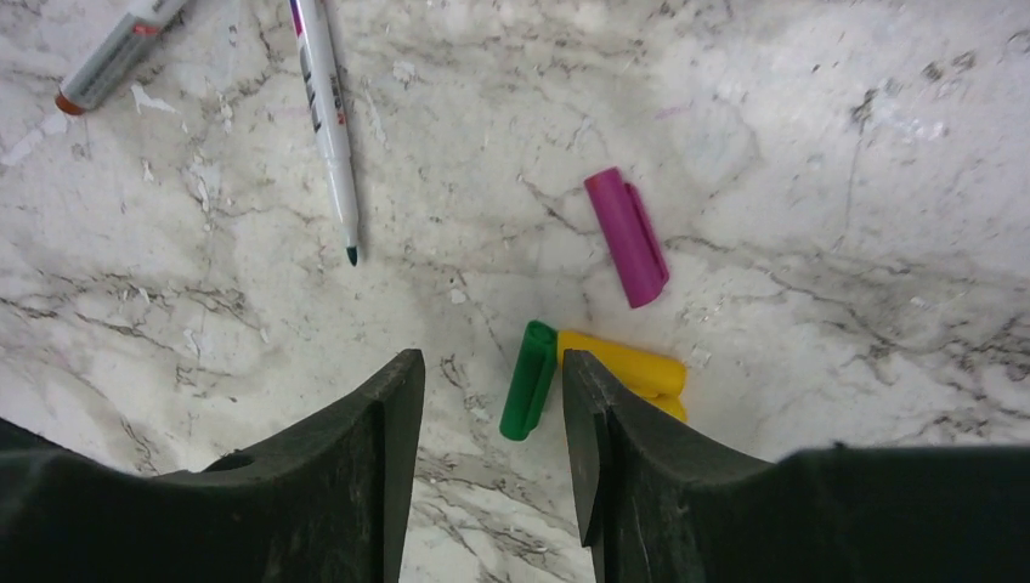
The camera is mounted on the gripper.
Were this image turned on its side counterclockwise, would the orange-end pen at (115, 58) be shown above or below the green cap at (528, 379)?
Below
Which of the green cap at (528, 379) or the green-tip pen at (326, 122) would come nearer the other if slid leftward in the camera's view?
The green cap
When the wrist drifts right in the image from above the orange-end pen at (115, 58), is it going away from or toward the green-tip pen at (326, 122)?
Toward
